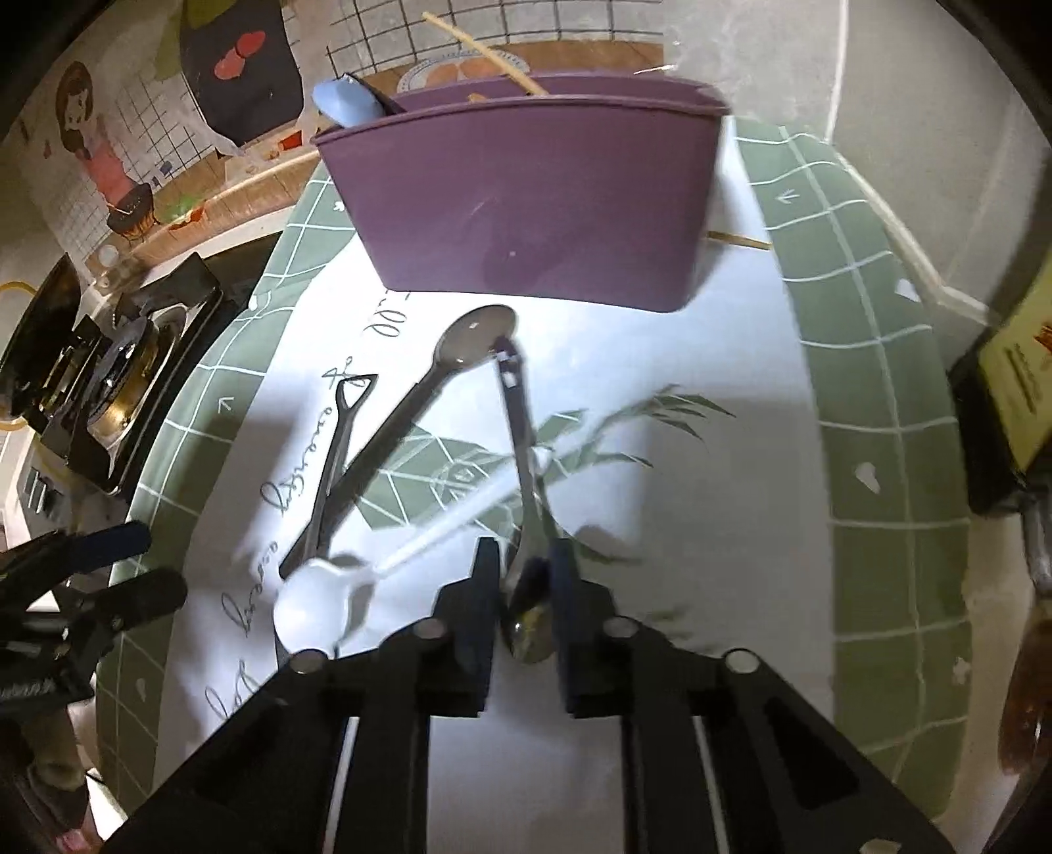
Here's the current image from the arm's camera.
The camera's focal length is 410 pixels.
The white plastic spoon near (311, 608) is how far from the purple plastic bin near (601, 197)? 20.2 cm.
